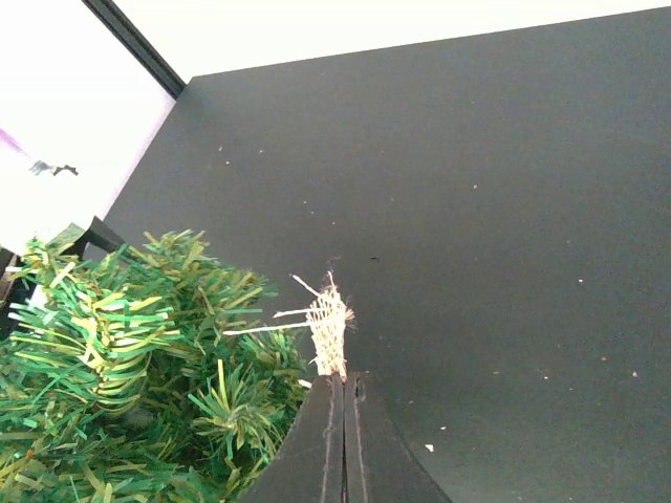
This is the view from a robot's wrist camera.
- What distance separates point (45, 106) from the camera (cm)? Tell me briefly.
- Point (45, 106) sits about 63.1 cm away.
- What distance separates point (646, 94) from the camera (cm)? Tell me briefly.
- Point (646, 94) sits about 37.7 cm away.
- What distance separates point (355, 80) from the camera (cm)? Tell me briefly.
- Point (355, 80) sits about 56.5 cm away.
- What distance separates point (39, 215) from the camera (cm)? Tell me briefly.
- Point (39, 215) sits about 21.1 cm away.
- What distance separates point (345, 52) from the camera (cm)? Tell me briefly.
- Point (345, 52) sits about 60.7 cm away.
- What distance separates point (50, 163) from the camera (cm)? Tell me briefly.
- Point (50, 163) sits about 23.2 cm away.
